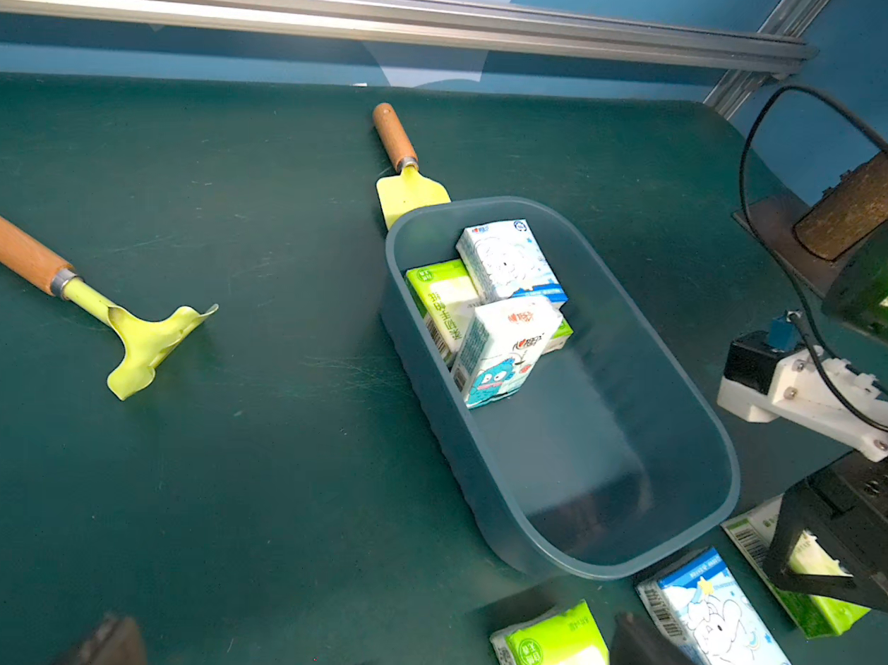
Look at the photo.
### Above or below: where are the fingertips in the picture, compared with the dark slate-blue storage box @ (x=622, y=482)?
The fingertips appear below the dark slate-blue storage box @ (x=622, y=482) in the picture.

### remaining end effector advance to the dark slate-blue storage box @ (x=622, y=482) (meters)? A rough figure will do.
Around 0.18 meters to go.

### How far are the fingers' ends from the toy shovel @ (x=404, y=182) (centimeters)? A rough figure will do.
Approximately 36 centimeters.

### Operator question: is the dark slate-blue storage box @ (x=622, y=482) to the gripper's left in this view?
no

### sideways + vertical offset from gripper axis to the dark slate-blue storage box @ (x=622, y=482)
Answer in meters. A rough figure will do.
Move 0.17 meters right and 0.13 meters down.

